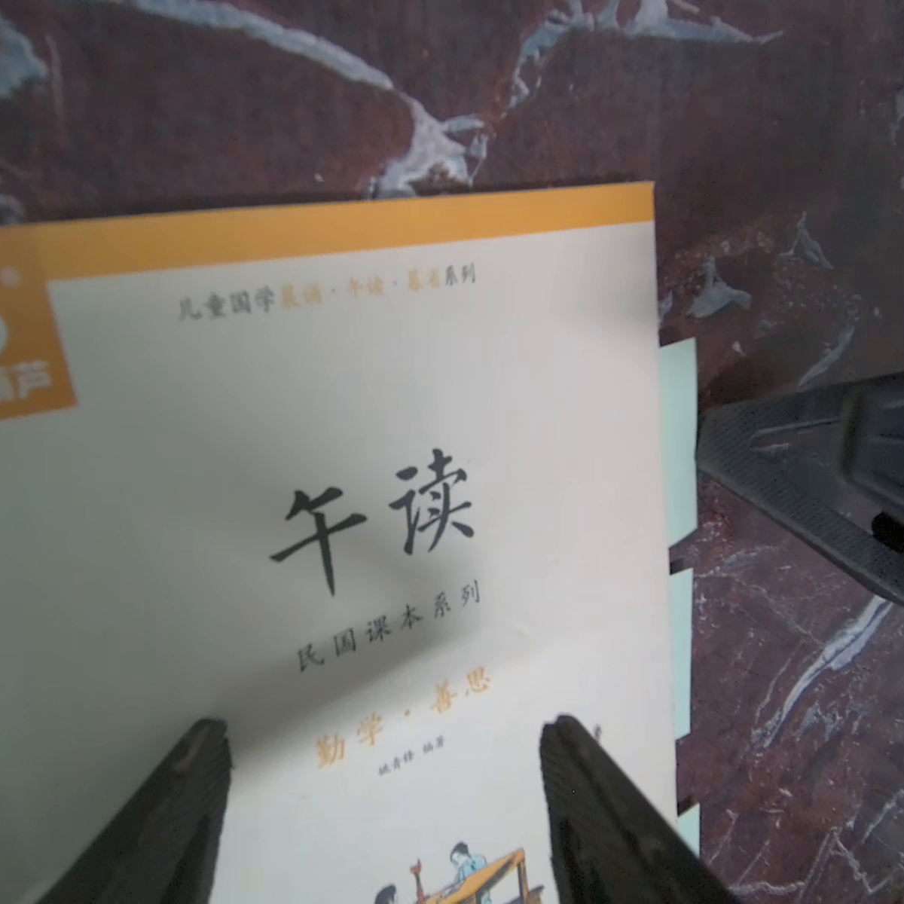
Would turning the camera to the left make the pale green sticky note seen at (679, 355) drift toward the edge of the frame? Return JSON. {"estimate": "yes"}
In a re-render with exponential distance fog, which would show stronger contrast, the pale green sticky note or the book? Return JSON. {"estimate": "the book"}
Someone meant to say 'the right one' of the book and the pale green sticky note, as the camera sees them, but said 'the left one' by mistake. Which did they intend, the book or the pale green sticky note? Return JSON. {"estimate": "the pale green sticky note"}
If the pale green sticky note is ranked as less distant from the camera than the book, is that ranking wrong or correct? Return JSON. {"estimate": "wrong"}
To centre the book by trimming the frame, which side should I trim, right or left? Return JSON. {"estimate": "right"}
